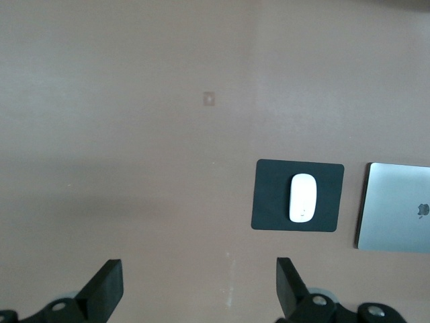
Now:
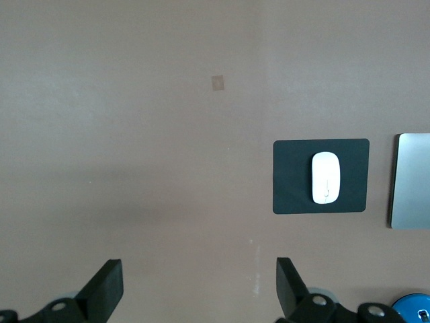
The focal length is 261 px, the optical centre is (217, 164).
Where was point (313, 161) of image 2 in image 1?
[292, 181]
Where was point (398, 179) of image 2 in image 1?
[366, 204]
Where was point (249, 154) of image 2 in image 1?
[233, 170]
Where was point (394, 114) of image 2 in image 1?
[368, 144]
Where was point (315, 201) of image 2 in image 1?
[291, 219]
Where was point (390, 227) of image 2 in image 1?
[356, 247]
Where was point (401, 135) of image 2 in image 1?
[372, 164]
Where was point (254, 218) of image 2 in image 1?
[233, 232]
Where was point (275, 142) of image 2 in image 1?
[259, 160]
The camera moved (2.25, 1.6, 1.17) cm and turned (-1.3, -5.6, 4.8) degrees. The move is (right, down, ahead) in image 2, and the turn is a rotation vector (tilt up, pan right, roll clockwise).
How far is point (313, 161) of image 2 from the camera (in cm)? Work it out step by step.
In image 1: (292, 181)
Lens distortion: small
Corrected for the turn = (292, 181) rotated by (1.3, 5.6, -4.8) degrees = (321, 168)
Parallax in x = 321 - 313 = 8 px, too small to triangulate
Depth: about 54.7 cm
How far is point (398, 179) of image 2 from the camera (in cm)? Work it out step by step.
In image 1: (366, 204)
Lens distortion: small
Corrected for the turn = (366, 204) rotated by (1.3, 5.6, -4.8) degrees = (404, 186)
Parallax in y = 186 - 179 = 7 px, too small to triangulate
Depth: about 55.7 cm
